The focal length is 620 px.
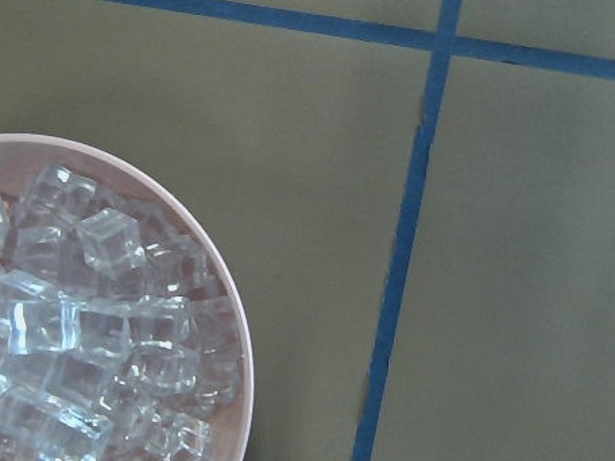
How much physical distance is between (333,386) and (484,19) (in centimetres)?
21.1

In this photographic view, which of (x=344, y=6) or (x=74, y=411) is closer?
(x=74, y=411)

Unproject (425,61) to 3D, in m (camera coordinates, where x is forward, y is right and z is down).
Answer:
(0.337, 0.063, -0.090)

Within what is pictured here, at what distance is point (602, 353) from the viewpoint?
0.326 meters

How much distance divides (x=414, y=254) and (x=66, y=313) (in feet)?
0.580

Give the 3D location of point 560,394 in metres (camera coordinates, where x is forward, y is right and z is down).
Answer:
(0.327, 0.131, 0.085)

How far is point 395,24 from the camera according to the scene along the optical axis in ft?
1.112

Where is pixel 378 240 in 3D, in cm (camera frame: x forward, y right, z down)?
(33.6, 3.8, 0.5)

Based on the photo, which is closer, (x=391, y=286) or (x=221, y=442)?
(x=221, y=442)

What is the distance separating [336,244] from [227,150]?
8.0 centimetres

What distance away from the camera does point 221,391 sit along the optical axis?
11.48 inches

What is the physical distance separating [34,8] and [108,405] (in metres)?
0.230

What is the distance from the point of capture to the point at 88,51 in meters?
0.352

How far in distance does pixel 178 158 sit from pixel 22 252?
9.7cm

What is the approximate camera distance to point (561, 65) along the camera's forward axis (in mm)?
331

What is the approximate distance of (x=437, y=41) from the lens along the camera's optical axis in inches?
13.25

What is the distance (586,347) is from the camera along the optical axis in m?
0.326

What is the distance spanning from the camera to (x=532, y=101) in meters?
0.332

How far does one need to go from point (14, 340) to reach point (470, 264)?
0.225 meters

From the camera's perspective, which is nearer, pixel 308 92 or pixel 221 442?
pixel 221 442

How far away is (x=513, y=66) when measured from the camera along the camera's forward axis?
33.3 cm
